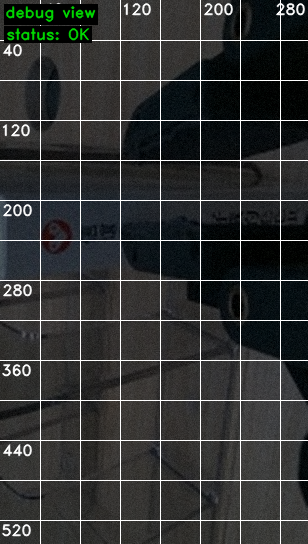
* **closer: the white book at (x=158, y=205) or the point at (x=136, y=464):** the white book at (x=158, y=205)
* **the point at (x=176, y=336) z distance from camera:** 22 cm
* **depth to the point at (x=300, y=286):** 6 cm
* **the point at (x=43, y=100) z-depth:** 33 cm
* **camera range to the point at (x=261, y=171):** 20 cm
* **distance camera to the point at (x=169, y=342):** 21 cm
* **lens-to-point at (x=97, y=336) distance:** 21 cm
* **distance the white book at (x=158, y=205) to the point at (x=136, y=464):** 19 cm
